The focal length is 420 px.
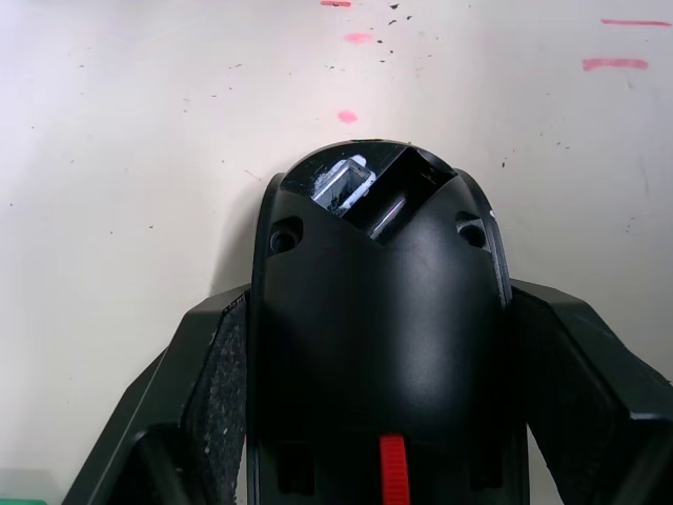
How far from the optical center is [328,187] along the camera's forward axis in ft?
0.324

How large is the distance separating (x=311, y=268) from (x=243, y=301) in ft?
0.051

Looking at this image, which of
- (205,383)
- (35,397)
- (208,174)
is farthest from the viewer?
(208,174)

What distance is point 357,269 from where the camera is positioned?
0.085 metres

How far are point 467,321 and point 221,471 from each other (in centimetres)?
5.2

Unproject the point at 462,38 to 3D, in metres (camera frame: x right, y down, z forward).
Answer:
(0.044, -0.073, 0.138)

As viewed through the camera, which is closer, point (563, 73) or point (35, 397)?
point (35, 397)

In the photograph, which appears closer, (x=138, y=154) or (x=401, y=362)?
(x=401, y=362)

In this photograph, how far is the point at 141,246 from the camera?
114mm

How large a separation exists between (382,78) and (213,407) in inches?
4.42

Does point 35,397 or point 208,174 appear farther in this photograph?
point 208,174

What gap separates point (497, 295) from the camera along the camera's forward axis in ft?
0.279

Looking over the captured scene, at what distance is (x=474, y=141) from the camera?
12.3cm

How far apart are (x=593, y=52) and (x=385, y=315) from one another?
4.73 inches

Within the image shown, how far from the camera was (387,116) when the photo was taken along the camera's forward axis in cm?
12.8

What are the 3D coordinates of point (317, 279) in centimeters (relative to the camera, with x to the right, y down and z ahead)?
(-0.3, 0.5, 8.4)

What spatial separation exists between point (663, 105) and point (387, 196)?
0.096 metres

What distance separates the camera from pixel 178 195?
120mm

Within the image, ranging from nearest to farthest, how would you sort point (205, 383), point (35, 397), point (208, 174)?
point (205, 383) < point (35, 397) < point (208, 174)

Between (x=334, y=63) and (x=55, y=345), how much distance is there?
0.117m

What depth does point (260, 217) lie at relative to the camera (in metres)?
0.096

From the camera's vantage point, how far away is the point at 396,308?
8.2 cm

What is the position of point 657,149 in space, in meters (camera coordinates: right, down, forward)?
(0.095, -0.030, 0.119)
